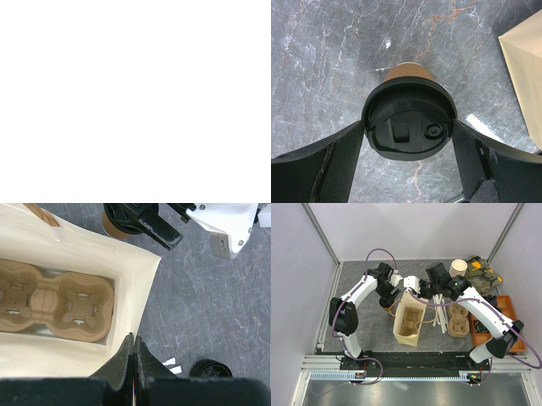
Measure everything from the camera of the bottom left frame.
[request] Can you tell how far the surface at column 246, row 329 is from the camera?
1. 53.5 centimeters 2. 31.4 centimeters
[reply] 1
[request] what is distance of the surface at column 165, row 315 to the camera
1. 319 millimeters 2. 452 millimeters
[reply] 2
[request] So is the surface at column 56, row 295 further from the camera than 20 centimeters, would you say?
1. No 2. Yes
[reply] 2
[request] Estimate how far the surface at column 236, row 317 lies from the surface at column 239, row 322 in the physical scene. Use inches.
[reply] 0.7 inches
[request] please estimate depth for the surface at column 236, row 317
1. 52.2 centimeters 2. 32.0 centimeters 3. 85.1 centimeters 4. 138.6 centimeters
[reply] 1
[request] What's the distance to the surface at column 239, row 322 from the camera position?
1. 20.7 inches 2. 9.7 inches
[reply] 1
